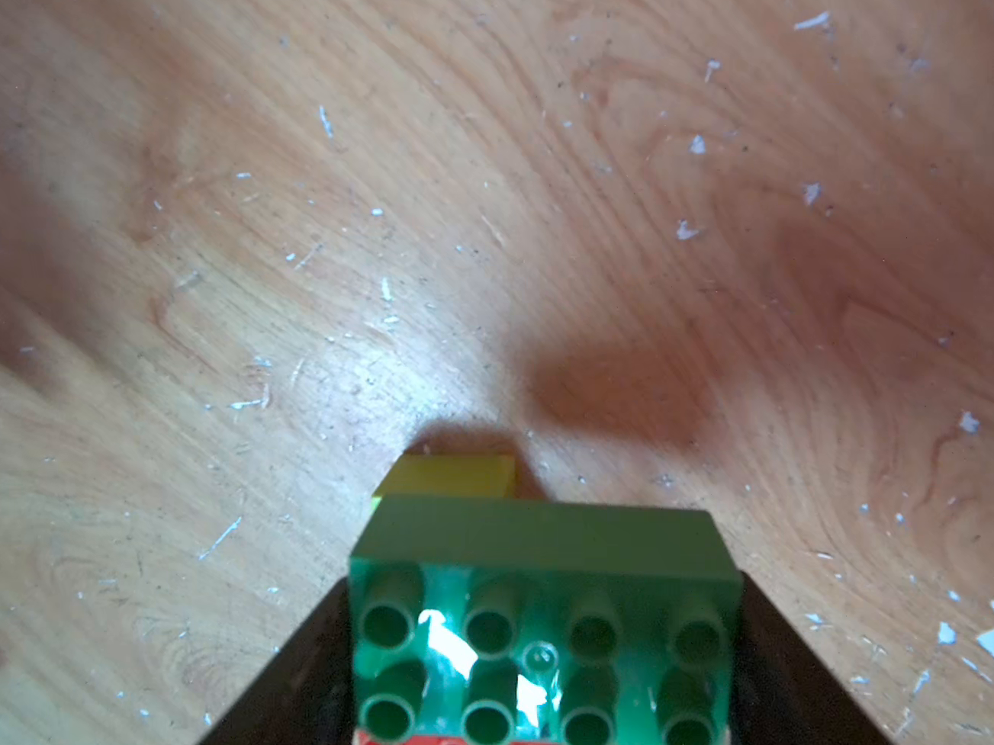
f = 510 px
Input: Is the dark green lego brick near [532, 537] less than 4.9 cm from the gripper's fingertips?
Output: yes
